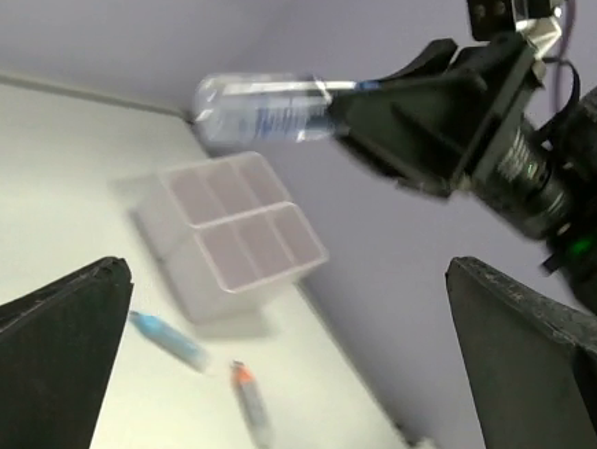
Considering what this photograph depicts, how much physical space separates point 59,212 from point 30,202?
0.108 feet

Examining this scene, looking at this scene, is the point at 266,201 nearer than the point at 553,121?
No

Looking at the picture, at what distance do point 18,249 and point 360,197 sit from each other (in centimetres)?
52.6

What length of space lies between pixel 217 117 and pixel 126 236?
460 millimetres

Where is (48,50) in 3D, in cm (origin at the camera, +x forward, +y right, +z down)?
(74.2, -34.8, -24.3)

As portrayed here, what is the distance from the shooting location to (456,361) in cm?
83.3

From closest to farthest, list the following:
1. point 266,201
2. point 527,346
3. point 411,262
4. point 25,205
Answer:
1. point 527,346
2. point 25,205
3. point 266,201
4. point 411,262

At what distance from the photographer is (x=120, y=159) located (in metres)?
0.774

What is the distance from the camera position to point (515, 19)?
1.104 ft

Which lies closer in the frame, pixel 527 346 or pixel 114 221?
pixel 527 346

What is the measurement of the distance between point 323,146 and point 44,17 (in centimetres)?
46.1

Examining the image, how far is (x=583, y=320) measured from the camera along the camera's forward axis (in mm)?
95

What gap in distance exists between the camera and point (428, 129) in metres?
0.300

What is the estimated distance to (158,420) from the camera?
53.0cm

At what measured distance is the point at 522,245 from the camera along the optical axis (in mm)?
775

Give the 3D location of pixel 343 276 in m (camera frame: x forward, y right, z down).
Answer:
(0.918, 0.077, 0.088)

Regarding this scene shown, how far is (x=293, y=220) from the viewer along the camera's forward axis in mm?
744

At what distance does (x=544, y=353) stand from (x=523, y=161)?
27.4 centimetres

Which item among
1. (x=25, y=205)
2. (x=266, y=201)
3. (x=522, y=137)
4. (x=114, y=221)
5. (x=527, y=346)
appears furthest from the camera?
(x=266, y=201)

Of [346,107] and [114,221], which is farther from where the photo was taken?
[114,221]

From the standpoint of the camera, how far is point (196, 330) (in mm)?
655

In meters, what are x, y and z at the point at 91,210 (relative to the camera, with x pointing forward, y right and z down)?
(0.660, -0.254, -0.017)

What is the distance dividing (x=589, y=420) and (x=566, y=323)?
0.067ft
